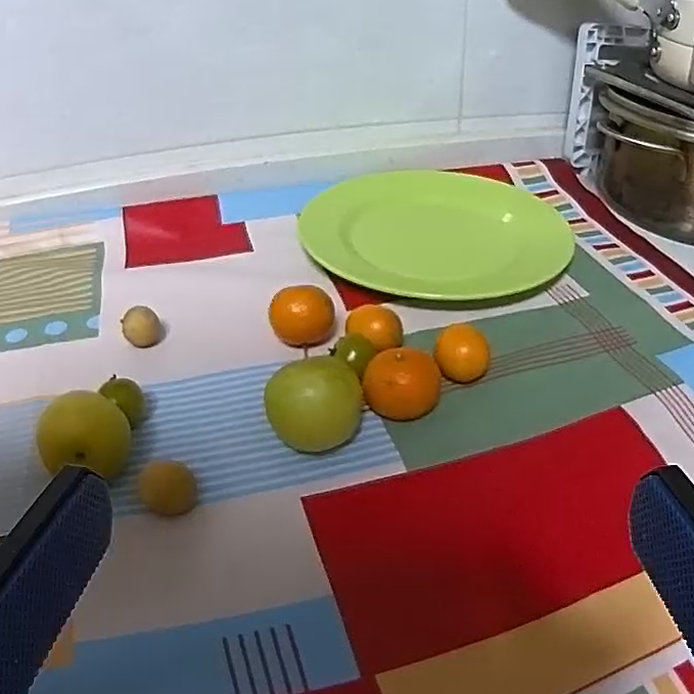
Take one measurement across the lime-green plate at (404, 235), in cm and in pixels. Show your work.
Physical size: about 22.0 cm
Edge pixels: (298, 229), (574, 243)
Size in pixels = sqrt((574 - 298)^2 + (243 - 229)^2) = 276 px
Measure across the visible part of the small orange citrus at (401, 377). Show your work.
Physical size: about 3.9 cm
Edge pixels: (401, 348), (401, 420)
Size in pixels = 420 - 348 = 72 px
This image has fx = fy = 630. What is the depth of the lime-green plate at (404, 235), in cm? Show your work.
Distance from the camera = focal length * physical size / size in pixels = 630 * 22.0 / 276 = 50.2 cm
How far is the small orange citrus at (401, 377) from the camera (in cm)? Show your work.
Distance from the camera = focal length * physical size / size in pixels = 630 * 3.9 / 72 = 34.1 cm
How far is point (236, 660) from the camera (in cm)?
21.4
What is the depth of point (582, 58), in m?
0.59
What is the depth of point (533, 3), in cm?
58.2
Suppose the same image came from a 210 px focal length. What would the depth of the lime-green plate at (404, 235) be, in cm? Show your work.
Distance from the camera = focal length * physical size / size in pixels = 210 * 22.0 / 276 = 16.7 cm
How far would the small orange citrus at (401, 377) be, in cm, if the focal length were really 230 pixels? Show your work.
Distance from the camera = focal length * physical size / size in pixels = 230 * 3.9 / 72 = 12.5 cm
